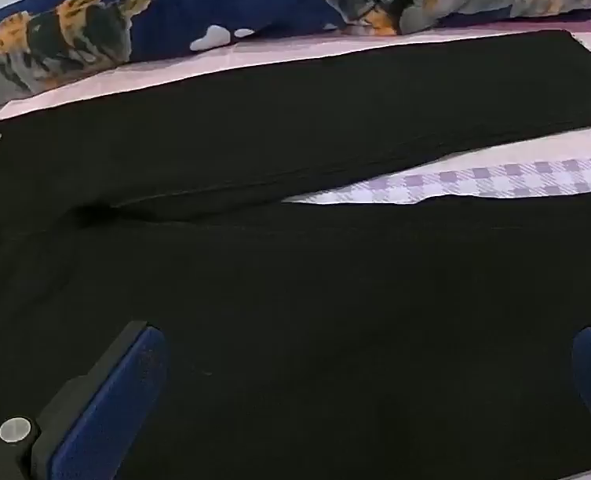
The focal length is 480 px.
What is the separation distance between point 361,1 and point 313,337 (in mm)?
361

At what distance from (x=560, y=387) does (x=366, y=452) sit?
121 millimetres

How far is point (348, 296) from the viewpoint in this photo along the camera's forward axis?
1.018ft

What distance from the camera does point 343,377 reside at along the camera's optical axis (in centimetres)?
28.1

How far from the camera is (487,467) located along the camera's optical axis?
23.6 centimetres

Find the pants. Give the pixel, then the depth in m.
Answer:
(333, 328), 0.299 m

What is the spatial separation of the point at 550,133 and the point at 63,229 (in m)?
0.424

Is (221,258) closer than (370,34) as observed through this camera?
Yes

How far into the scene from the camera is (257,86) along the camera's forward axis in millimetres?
462

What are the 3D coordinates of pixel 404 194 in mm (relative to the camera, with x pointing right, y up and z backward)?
(83, 35, -365)

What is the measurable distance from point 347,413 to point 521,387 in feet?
0.336

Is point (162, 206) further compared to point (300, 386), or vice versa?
point (162, 206)

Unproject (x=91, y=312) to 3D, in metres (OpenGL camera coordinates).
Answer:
(-0.144, -0.053, -0.320)

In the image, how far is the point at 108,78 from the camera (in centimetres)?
52.1

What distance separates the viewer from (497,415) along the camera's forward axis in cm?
24.8

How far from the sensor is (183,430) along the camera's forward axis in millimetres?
282

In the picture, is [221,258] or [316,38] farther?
[316,38]

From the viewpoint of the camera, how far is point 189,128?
0.431 meters
